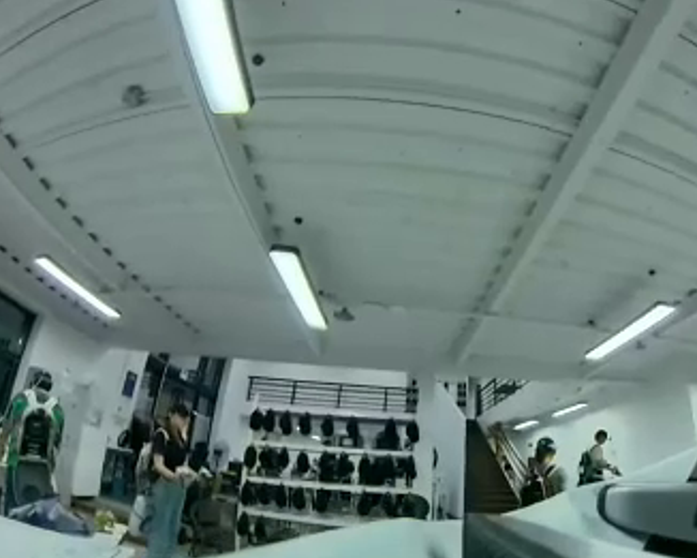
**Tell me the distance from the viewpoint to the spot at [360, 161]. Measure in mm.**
2011

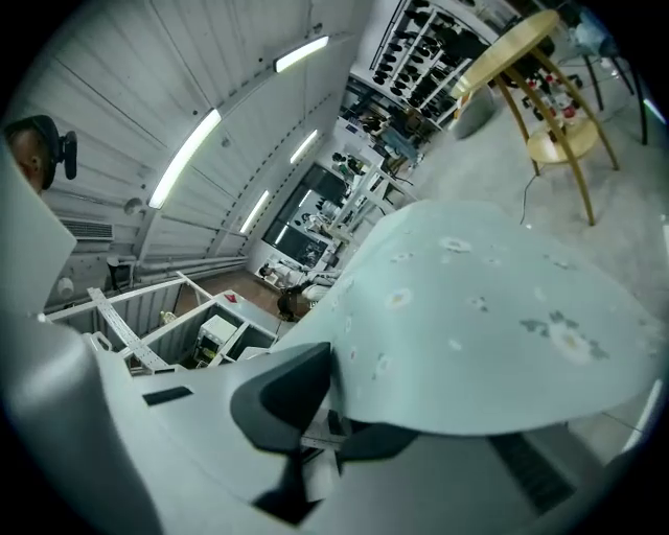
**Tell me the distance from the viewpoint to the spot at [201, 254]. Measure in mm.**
2877

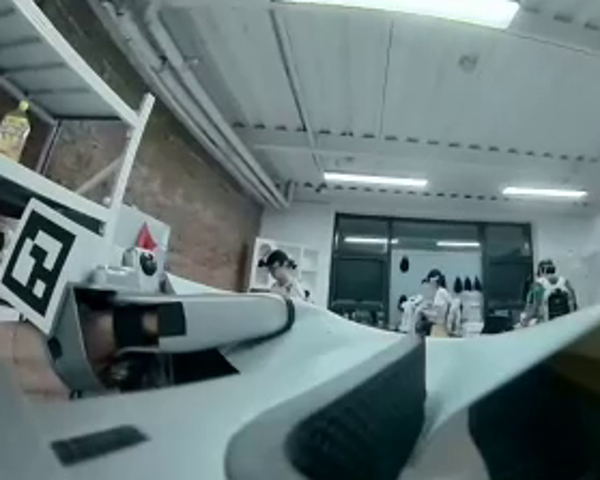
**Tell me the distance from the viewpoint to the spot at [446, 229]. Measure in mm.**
4298

